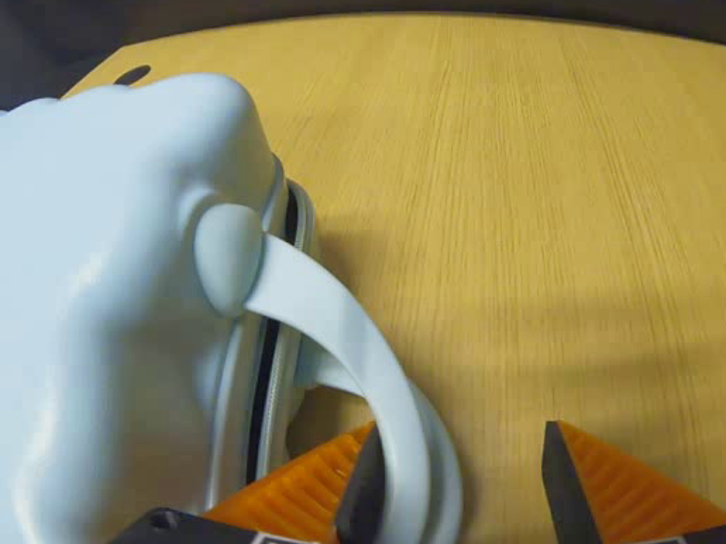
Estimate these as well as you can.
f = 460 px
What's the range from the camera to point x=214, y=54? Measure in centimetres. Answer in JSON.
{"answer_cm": 47.6}
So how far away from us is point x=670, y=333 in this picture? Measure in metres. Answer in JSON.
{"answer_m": 0.205}
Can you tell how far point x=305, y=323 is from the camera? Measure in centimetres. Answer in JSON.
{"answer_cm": 14.4}
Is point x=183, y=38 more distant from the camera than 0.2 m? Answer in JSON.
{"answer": true}
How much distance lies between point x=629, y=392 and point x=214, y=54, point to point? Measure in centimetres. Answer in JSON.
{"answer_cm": 56.7}
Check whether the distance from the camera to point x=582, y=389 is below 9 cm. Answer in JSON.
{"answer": false}
